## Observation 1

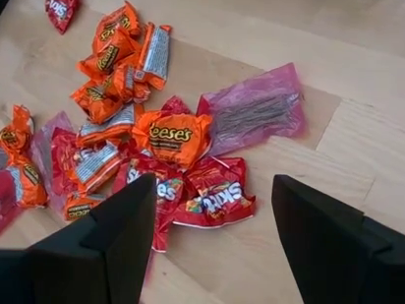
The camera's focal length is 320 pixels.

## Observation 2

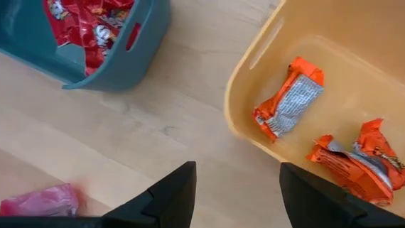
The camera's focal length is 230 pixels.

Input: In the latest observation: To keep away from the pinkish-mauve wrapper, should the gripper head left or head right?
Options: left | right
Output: right
